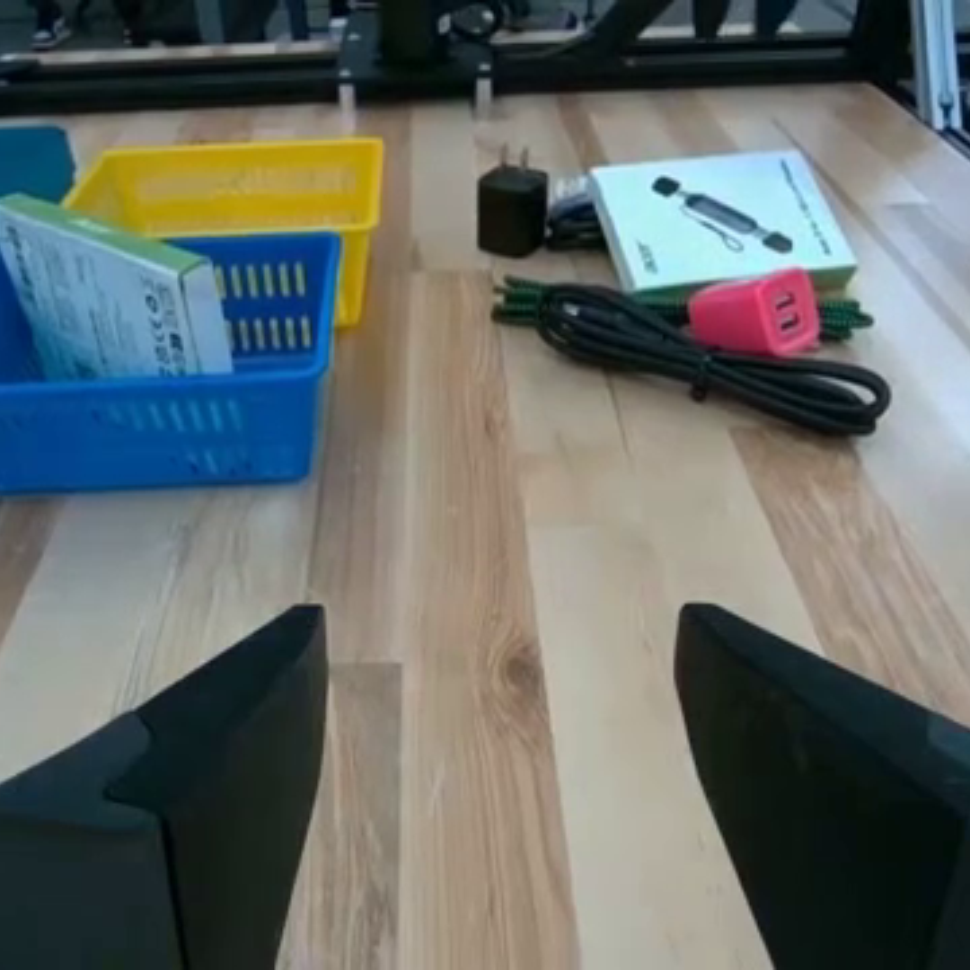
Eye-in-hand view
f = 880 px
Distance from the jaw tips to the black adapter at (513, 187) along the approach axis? Roughly 39.3 cm.
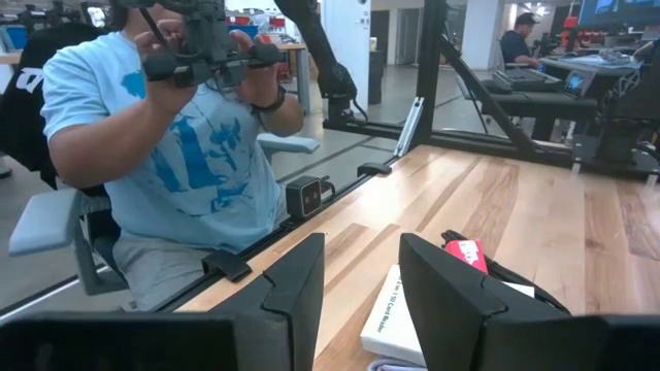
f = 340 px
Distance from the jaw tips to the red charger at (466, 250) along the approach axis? Roughly 19.0 cm.
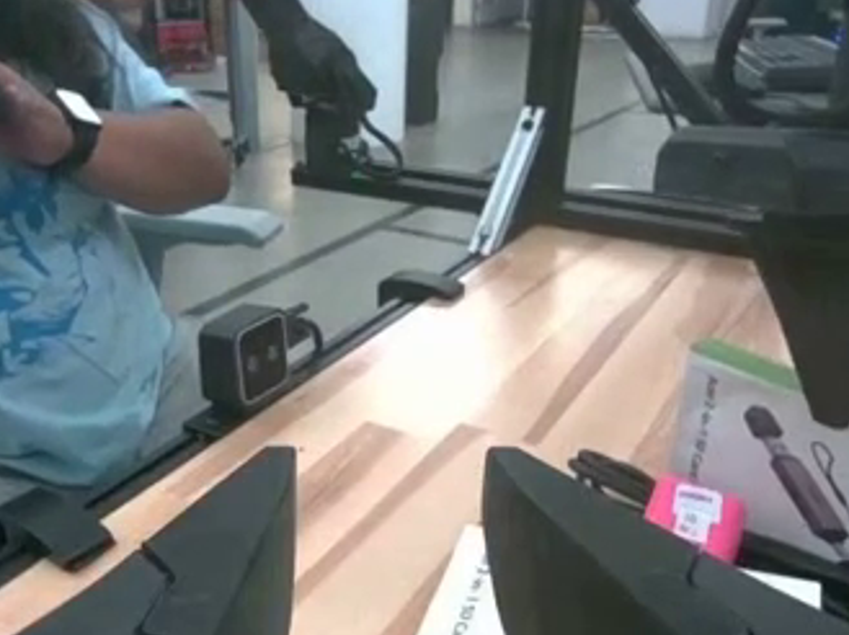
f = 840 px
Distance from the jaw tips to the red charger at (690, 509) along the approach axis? Roughly 17.7 cm.
